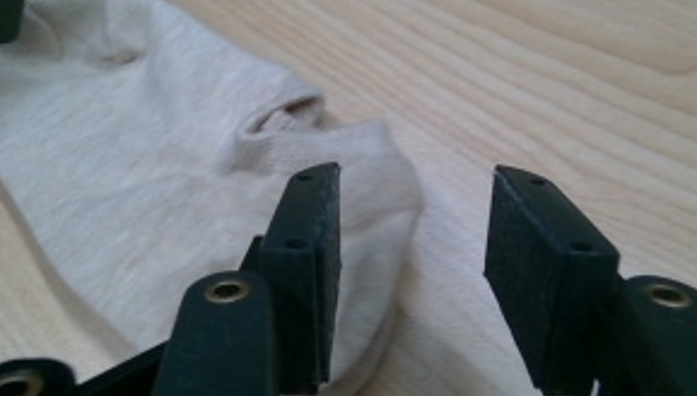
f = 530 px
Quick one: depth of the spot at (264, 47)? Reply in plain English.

In camera coordinates, the spot at (264, 47) has a depth of 0.199m.

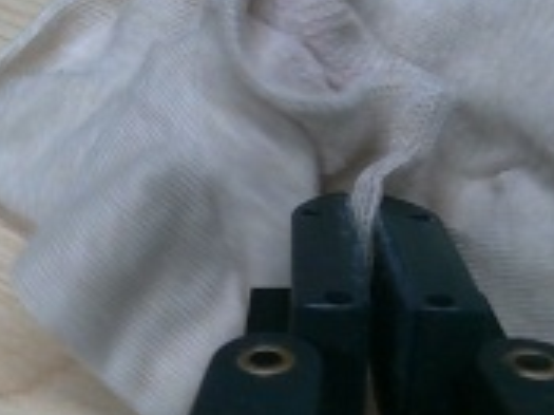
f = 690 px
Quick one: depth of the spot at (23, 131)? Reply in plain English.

In camera coordinates, the spot at (23, 131) has a depth of 0.139m.

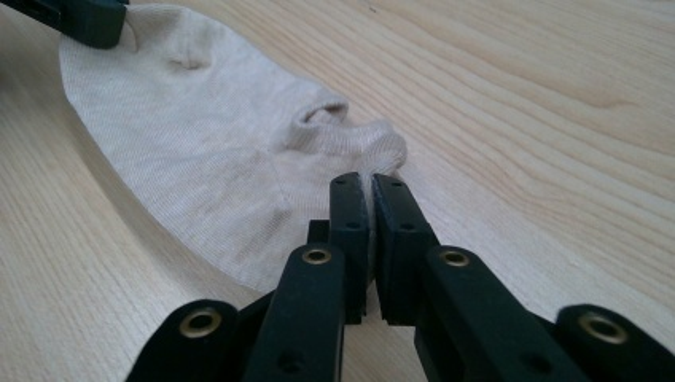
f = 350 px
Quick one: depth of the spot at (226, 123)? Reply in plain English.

In camera coordinates, the spot at (226, 123) has a depth of 0.146m.

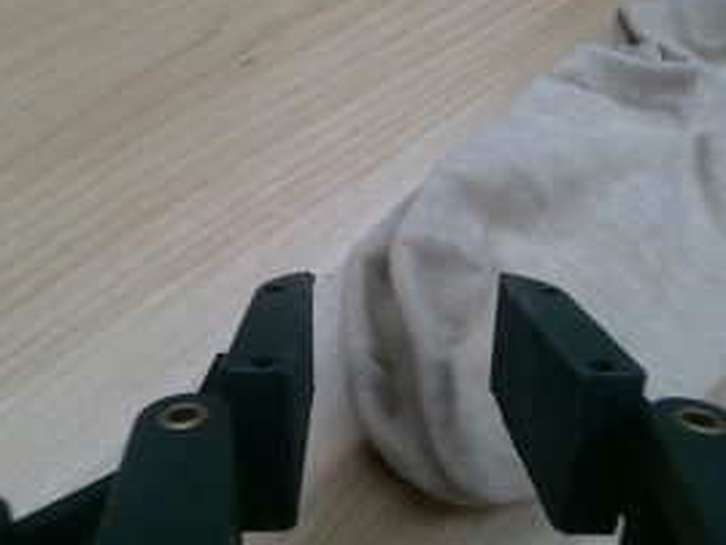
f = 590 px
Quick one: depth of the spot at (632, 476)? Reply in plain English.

In camera coordinates, the spot at (632, 476) has a depth of 0.070m.

